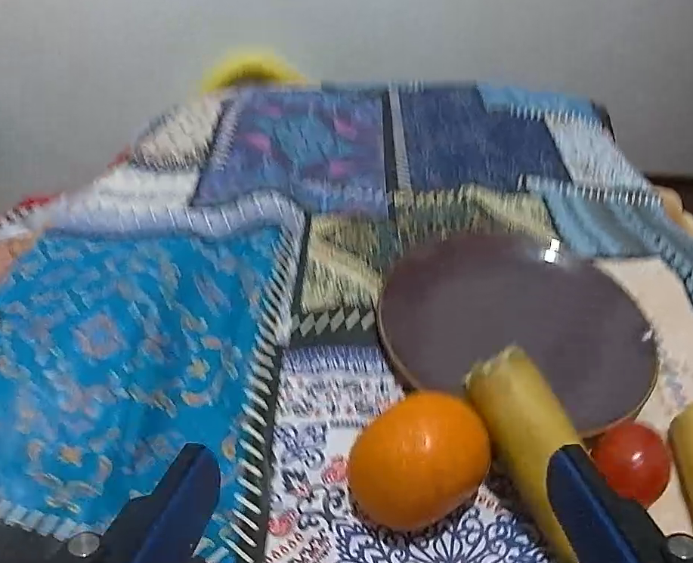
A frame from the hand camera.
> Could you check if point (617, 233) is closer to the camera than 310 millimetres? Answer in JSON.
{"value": false}
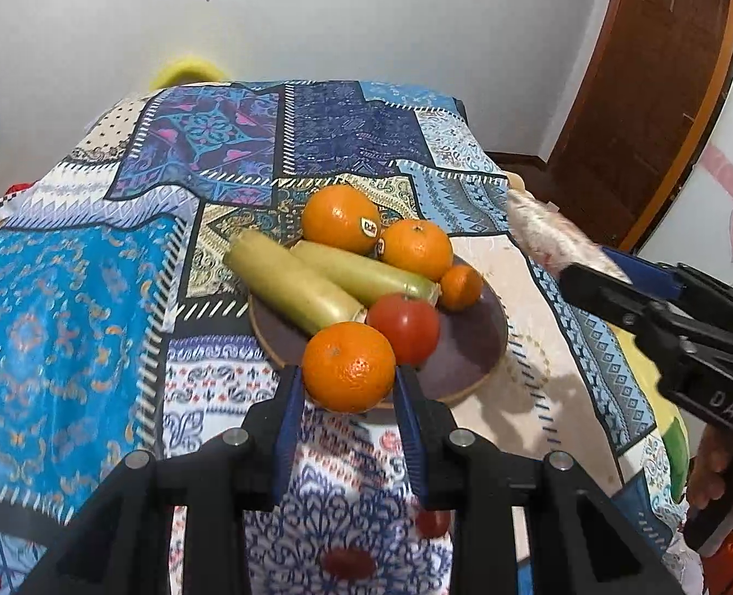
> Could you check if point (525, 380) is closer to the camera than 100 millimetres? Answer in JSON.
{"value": false}
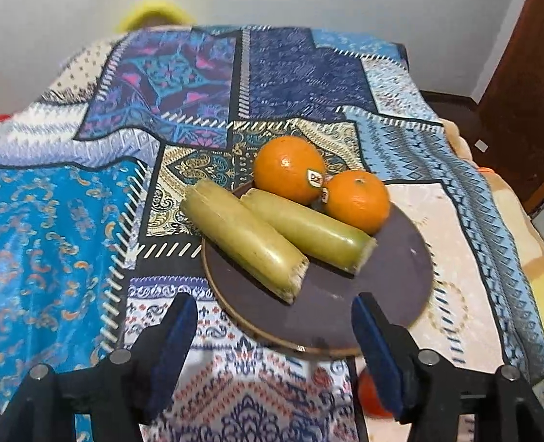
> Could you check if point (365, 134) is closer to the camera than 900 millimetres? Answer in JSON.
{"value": true}
